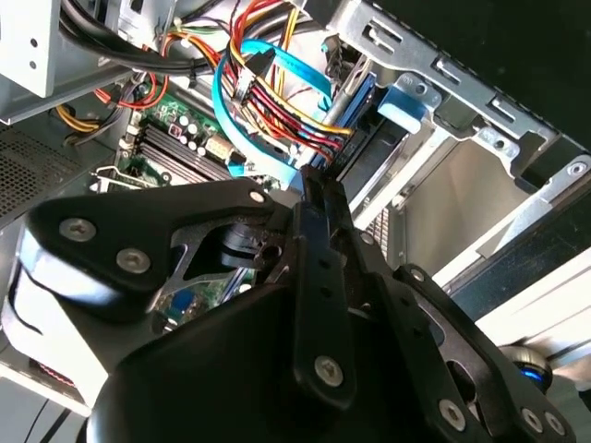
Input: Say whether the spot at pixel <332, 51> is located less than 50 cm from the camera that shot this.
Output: Yep.
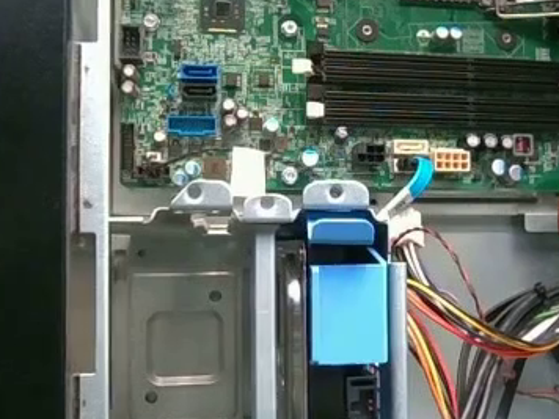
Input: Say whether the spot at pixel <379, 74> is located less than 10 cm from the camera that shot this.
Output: Nope.
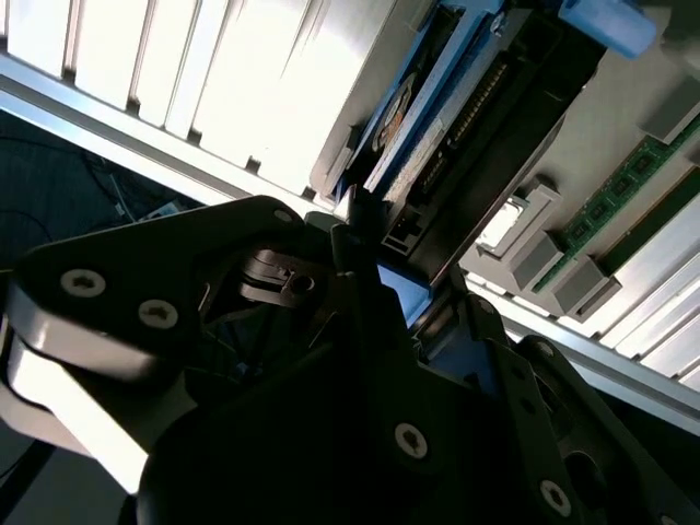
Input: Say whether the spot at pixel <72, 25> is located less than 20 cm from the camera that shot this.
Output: Nope.
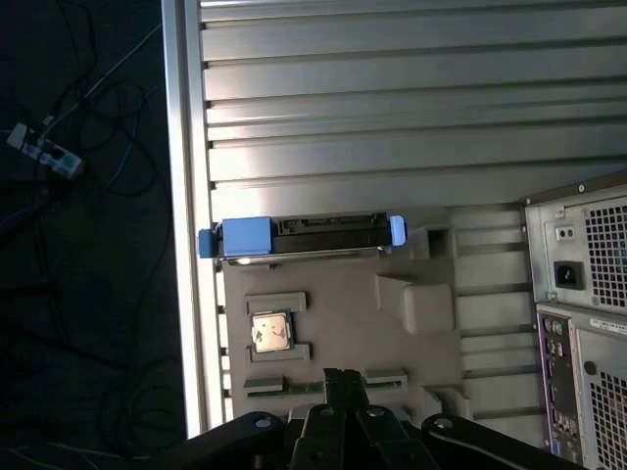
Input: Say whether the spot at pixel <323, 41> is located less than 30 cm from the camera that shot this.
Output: Nope.
